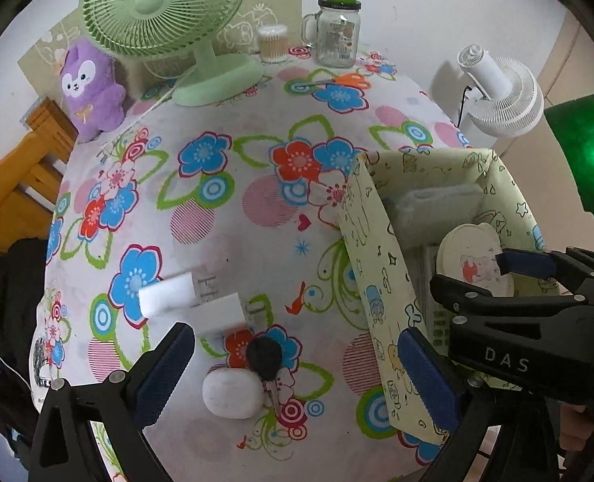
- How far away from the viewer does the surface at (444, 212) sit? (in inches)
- Roughly 6.8 inches.
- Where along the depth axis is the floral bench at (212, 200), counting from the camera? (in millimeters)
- Around 262 millimeters.
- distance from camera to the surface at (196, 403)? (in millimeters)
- 180 millimeters, roughly.
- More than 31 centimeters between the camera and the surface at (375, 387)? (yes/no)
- No.
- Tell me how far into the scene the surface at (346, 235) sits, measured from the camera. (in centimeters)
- Maybe 21.4 centimeters.
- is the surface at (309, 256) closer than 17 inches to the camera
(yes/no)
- Yes.
